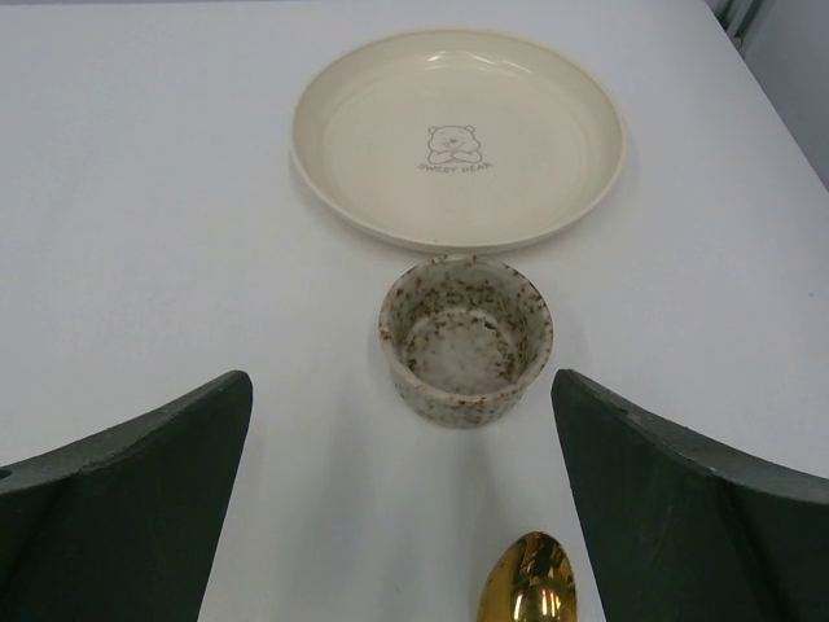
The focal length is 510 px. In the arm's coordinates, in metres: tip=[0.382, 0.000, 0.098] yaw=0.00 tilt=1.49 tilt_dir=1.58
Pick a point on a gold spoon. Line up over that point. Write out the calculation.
Gold spoon: at (525, 583)
Spot straight below the gripper: (407, 474)
Offset right in the image ≈ 0.041 m
Offset up in the image ≈ -0.045 m
Image right, in the arm's axes = (cos(yaw), sin(yaw)) = (cos(0.00), sin(0.00)) = (1.000, 0.000)
Image up, in the arm's axes = (-sin(yaw), cos(yaw)) = (0.000, 1.000)
Move = offset right × image right + offset up × image up = 0.041 × (1.000, 0.000) + (-0.045) × (0.000, 1.000) = (0.041, -0.045) m
New position = tip + move = (0.382, 0.000) + (0.041, -0.045) = (0.423, -0.045) m
Distance to move = √(0.041² + (-0.045)²) = 0.061 m
Lined up already (within 0.02 m)? 0.061 ≥ 0.02, so no
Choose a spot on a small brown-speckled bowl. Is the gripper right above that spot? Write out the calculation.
Small brown-speckled bowl: at (466, 340)
Spot straight below the gripper: (407, 474)
Offset right in the image ≈ 0.028 m
Offset up in the image ≈ 0.061 m
Image right, in the arm's axes = (cos(yaw), sin(yaw)) = (cos(0.00), sin(0.00)) = (1.000, 0.000)
Image up, in the arm's axes = (-sin(yaw), cos(yaw)) = (0.000, 1.000)
Move = offset right × image right + offset up × image up = 0.028 × (1.000, 0.000) + 0.061 × (0.000, 1.000) = (0.028, 0.061) m
New position = tip + move = (0.382, 0.000) + (0.028, 0.061) = (0.410, 0.061) m
Distance to move = √(0.028² + 0.061²) = 0.067 m
Lined up (within 0.02 m)? 0.067 ≥ 0.02, so no
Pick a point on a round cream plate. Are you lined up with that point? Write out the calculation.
Round cream plate: at (376, 143)
Spot straight below the gripper: (407, 474)
Offset right in the image ≈ -0.022 m
Offset up in the image ≈ 0.210 m
Image right, in the arm's axes = (cos(yaw), sin(yaw)) = (cos(0.00), sin(0.00)) = (1.000, 0.000)
Image up, in the arm's axes = (-sin(yaw), cos(yaw)) = (0.000, 1.000)
Move = offset right × image right + offset up × image up = -0.022 × (1.000, 0.000) + 0.210 × (0.000, 1.000) = (-0.022, 0.210) m
New position = tip + move = (0.382, 0.000) + (-0.022, 0.210) = (0.360, 0.210) m
Distance to move = √((-0.022)² + 0.210²) = 0.211 m
Lined up (within 0.02 m)? 0.211 ≥ 0.02, so no
